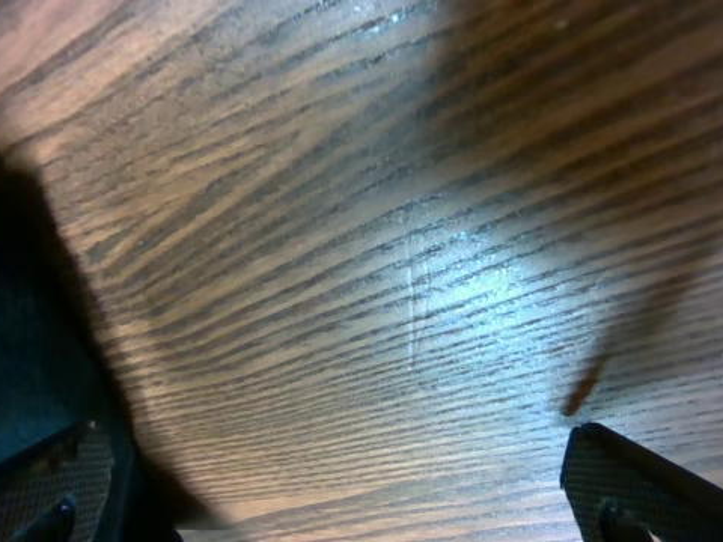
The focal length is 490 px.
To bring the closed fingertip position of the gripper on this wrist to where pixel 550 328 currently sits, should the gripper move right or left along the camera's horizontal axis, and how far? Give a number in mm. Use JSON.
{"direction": "right", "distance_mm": 39}

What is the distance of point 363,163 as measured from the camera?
0.249 feet

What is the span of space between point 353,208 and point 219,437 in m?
0.083

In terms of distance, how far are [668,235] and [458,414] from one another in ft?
0.180

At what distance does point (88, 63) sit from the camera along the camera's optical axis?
73mm

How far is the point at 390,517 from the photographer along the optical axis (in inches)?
5.47

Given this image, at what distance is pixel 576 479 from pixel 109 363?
10.8cm

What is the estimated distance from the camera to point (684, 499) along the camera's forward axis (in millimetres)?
66

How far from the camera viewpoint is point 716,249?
2.95 inches

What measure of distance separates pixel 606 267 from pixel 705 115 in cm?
2.5

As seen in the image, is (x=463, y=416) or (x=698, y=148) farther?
(x=463, y=416)

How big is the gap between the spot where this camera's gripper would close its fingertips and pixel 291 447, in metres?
0.036

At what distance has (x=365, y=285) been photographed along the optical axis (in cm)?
9.0

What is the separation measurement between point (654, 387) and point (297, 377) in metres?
0.071

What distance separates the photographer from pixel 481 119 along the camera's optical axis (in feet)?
0.227

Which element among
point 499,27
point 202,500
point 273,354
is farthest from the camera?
point 202,500

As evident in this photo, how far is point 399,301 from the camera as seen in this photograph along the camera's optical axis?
91mm

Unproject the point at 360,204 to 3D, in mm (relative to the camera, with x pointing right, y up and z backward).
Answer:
(0, 11, -80)

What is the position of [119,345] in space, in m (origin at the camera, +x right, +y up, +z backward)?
(-0.058, -0.018, -0.114)

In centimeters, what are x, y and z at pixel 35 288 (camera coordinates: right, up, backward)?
(-6.9, -0.4, -9.9)

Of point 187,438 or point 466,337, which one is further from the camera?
point 187,438

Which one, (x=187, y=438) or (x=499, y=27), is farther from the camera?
(x=187, y=438)

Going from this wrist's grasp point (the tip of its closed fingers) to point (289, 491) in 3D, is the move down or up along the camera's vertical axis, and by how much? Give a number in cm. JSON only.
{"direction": "down", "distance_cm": 2.9}

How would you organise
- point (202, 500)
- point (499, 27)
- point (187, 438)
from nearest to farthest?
point (499, 27) < point (187, 438) < point (202, 500)

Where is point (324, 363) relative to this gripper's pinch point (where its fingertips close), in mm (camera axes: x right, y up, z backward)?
(-3, 15, -10)

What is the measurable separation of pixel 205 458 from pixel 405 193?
10.3 centimetres

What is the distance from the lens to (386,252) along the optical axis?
0.085 metres
